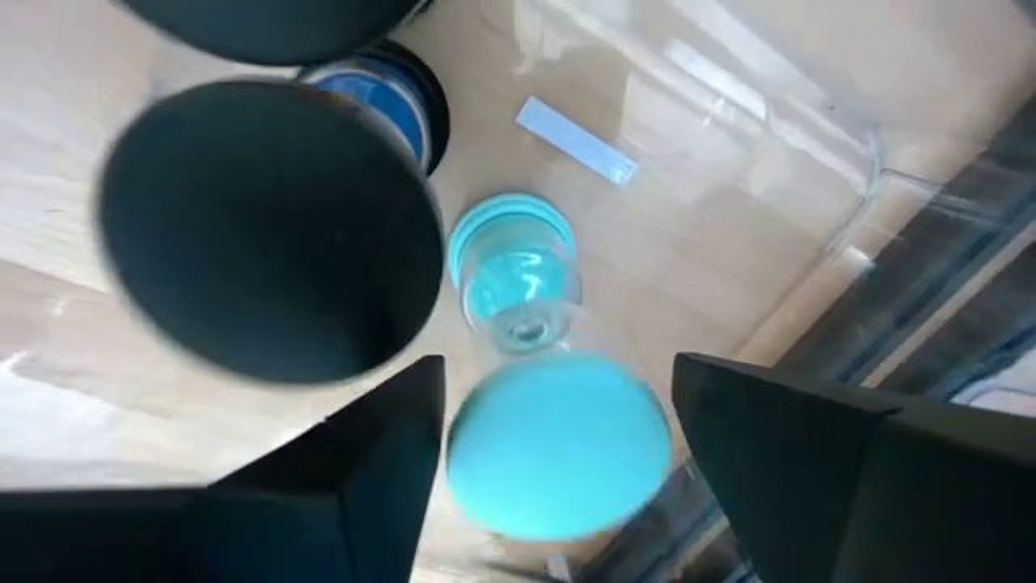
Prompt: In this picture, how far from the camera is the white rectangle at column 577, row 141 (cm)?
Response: ~17.2 centimetres

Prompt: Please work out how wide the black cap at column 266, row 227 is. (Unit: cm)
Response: ~4.4 centimetres

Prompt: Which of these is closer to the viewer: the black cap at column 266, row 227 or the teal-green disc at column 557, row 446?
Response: the black cap

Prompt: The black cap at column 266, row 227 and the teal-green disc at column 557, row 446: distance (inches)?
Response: ~2.4 inches

